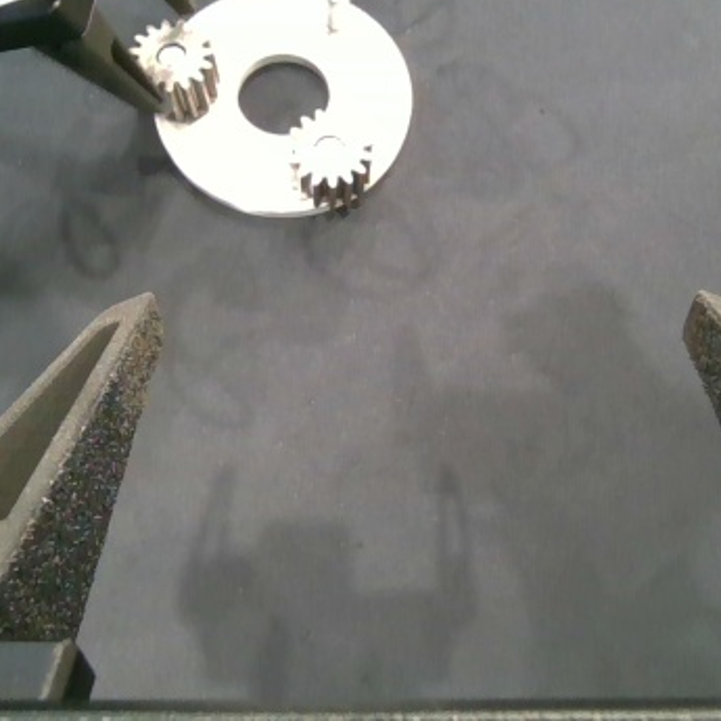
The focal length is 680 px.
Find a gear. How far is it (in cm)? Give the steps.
Position in the image: (172, 53)
Edges: (155, 84), (212, 49)
Apparent span = sqrt((212 - 155)^2 + (84 - 49)^2) = 67 px
Real span ≈ 3.3 cm
Distance = focal length * real span / apparent span = 680 * 3.3 / 67 = 33.5 cm
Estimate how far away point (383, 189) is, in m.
0.360
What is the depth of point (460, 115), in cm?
37.3
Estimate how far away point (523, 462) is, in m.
0.329
